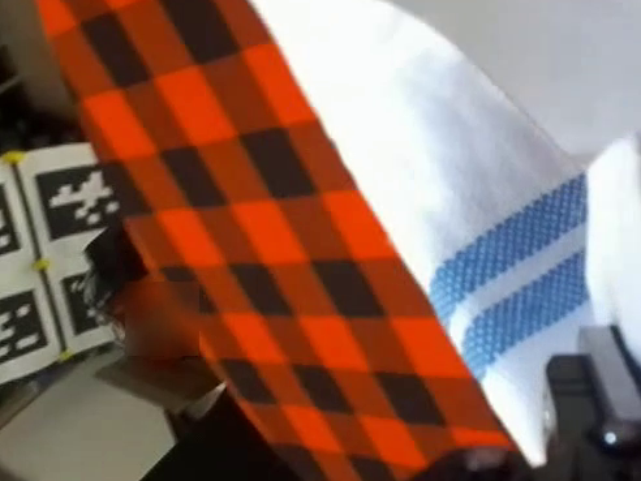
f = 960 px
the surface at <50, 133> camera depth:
2.16 m.
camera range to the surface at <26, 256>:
2.10 m.
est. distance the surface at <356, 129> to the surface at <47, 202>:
1.95 m.
